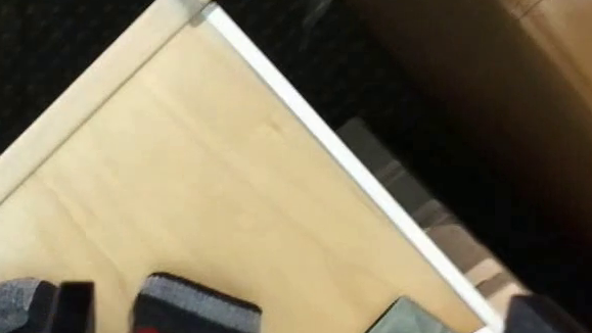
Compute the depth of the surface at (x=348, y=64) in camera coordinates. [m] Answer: 1.114 m
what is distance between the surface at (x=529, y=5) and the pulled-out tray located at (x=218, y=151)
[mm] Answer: 173 mm
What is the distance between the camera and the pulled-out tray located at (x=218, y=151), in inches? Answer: 16.3 in
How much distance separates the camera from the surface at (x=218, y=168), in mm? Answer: 417 mm
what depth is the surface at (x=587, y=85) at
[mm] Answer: 414 mm
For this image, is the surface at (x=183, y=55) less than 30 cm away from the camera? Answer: nope
